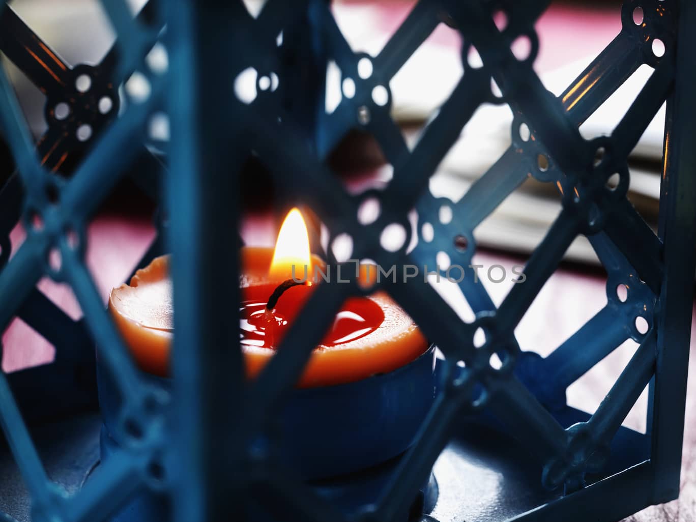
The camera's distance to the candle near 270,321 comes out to 16.6 centimeters.
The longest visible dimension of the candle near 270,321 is 3.7 centimeters.
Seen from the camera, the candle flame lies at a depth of 17.5 centimeters.
